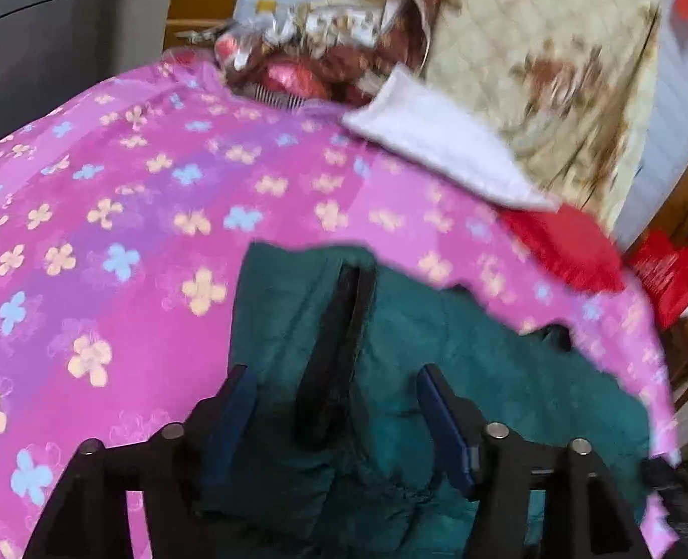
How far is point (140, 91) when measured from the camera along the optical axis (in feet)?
1.353

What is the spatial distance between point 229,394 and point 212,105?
592 millimetres

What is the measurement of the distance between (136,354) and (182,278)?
0.249 ft

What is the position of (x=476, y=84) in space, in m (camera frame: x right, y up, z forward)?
(0.375, 0.552, 0.688)

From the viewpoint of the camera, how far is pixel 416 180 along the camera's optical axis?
19.17 inches

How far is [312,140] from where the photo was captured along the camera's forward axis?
1.554ft

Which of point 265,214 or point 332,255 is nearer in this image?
point 332,255

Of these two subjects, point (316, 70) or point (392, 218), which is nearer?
point (392, 218)

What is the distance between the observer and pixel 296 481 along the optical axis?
122 mm

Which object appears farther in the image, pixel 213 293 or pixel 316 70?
pixel 316 70

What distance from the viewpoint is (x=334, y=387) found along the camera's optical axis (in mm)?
143

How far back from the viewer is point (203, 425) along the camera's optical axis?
69 millimetres

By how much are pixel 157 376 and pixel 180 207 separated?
184mm

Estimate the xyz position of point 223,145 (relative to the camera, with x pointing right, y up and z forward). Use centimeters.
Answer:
(-17.0, 19.2, 38.9)

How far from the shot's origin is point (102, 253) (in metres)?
0.216

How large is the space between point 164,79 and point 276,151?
44.0 cm

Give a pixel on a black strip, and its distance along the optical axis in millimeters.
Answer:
(337, 344), 158 millimeters

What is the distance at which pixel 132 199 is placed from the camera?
270 mm

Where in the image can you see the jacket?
[463,354]
